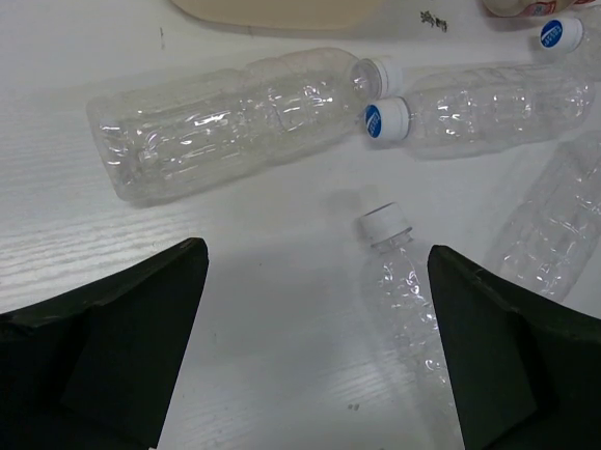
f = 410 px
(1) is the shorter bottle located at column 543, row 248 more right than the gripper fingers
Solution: yes
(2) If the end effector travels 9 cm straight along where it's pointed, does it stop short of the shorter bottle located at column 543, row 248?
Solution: yes
